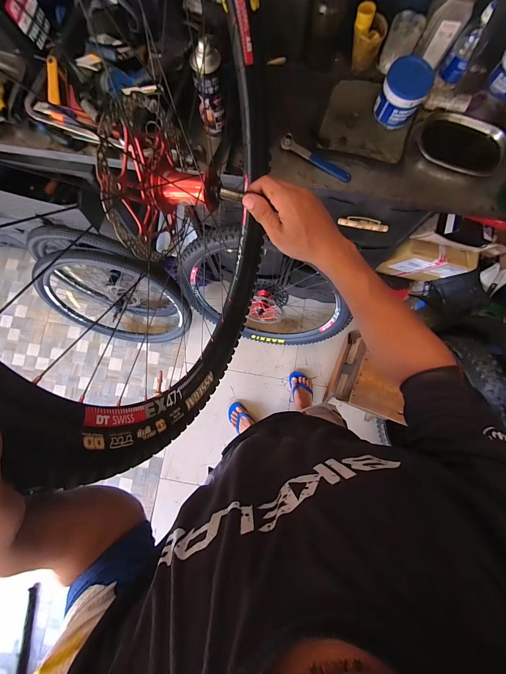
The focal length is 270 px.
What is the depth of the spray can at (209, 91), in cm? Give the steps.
Edge pixels: (204, 34), (211, 136)
Real span ≈ 22.9 cm
Span in pixels = sqrt((211 - 204)^2 + (136 - 34)^2) = 102 px
Distance = focal length * real span / span in pixels = 270 * 22.9 / 102 = 60.6 cm
